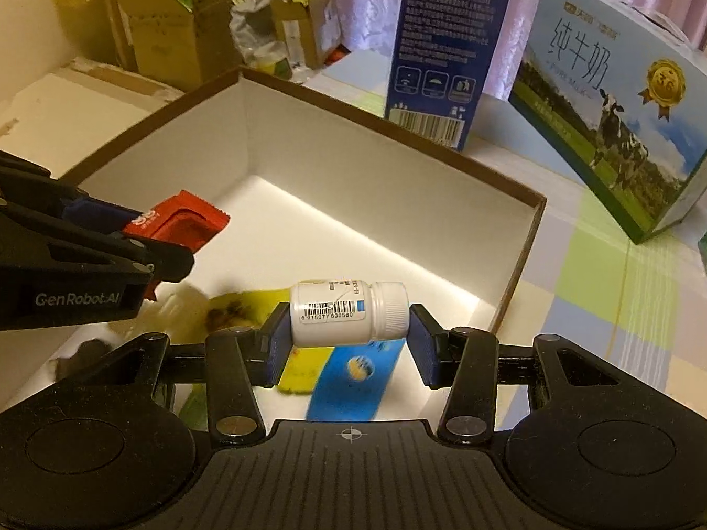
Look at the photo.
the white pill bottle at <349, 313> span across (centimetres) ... 2.4
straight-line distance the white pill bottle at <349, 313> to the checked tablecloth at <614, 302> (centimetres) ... 30.5
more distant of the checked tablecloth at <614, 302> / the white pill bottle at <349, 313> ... checked tablecloth
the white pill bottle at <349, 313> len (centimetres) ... 4.1
